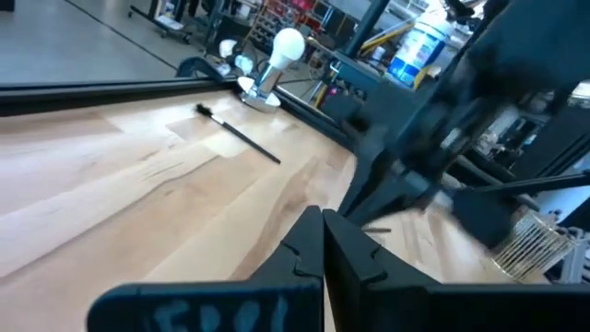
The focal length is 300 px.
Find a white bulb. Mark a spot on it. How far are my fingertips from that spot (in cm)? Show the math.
Where the fingertips would meet: pixel (325, 220), depth: about 11.0 cm
White bulb: pixel (289, 41), depth: about 53.9 cm
Ahead = object depth - fingertip depth = 53.9 - 11.0 = 42.9 cm
Right of the fingertips: about -2.4 cm
Down from the fingertips: about -24.9 cm
Total distance = sqrt(ahead^2 + right^2 + down^2) = sqrt(42.9^2 + (-2.4)^2 + (-24.9)^2) = 49.7 cm
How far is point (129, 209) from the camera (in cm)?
22.9
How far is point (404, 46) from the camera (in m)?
0.88
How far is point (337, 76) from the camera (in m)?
1.00
